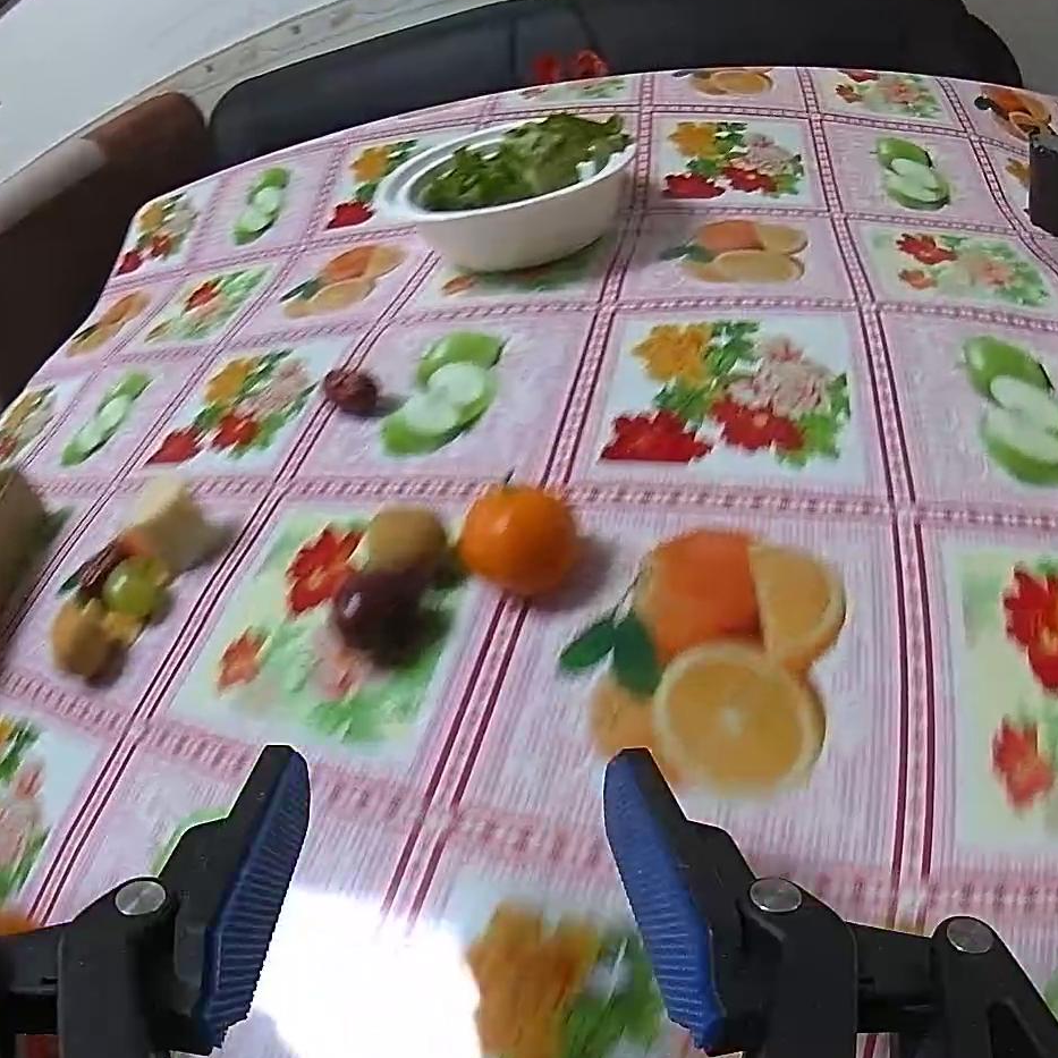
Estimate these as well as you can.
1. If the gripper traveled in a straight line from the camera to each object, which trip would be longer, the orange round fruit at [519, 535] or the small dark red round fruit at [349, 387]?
The small dark red round fruit.
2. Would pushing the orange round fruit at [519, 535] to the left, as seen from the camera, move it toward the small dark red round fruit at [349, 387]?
Yes.
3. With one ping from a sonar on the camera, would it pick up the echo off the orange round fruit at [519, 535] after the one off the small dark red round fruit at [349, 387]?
No.
